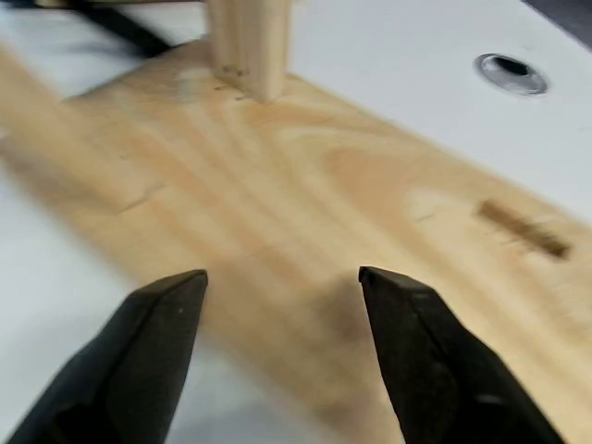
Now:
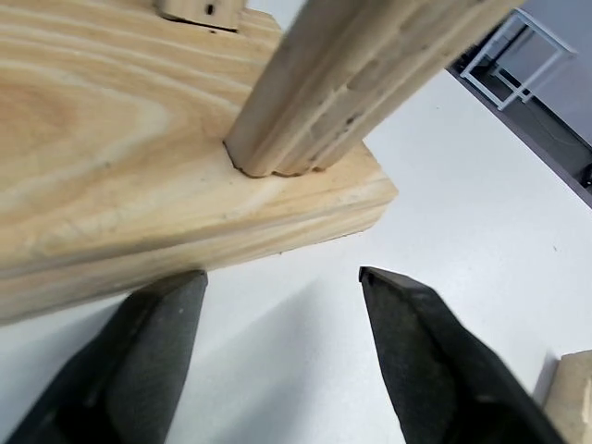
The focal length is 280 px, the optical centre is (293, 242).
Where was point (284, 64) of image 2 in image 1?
moved
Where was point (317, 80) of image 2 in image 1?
moved
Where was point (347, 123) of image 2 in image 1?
moved
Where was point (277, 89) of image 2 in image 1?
moved
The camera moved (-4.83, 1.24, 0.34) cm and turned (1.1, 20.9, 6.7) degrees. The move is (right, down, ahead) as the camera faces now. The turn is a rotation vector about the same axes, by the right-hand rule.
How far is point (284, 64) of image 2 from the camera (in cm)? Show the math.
Match in image 1: it moved, so can't triangulate
Depth by eye ~ 7.0 cm
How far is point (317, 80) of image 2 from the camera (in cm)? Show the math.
Match in image 1: it moved, so can't triangulate
Depth by eye ~ 6.8 cm
